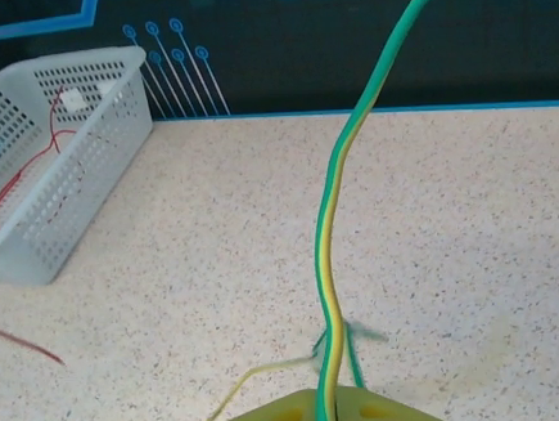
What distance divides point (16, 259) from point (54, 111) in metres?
0.342

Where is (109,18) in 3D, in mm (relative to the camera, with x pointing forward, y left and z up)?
(664, 213, 242)

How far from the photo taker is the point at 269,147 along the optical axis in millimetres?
618

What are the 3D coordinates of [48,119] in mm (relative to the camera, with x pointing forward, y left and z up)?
(795, 347, 137)

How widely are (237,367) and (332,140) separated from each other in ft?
0.939

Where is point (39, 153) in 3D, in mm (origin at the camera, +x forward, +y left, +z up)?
(766, 348, 82)

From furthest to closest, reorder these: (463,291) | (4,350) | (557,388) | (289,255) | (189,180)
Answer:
1. (189,180)
2. (4,350)
3. (289,255)
4. (463,291)
5. (557,388)

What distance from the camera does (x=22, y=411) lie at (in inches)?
18.47

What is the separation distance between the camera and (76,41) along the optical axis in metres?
0.715

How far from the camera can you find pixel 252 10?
58.4cm

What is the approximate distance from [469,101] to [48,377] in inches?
20.94

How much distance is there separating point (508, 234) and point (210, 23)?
1.379ft

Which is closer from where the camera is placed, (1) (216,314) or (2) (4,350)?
(1) (216,314)

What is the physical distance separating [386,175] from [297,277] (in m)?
0.147

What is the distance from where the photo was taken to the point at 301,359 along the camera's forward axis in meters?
0.411

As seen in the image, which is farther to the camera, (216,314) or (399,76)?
(399,76)

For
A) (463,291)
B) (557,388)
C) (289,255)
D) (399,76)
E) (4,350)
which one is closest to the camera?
(557,388)

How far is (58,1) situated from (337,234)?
0.478m

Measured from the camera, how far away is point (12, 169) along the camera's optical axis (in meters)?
0.750

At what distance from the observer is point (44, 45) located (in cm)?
74.0

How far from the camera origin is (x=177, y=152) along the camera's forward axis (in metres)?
0.673

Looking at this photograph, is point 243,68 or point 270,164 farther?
point 243,68

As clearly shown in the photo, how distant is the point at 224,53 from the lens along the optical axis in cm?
64.4
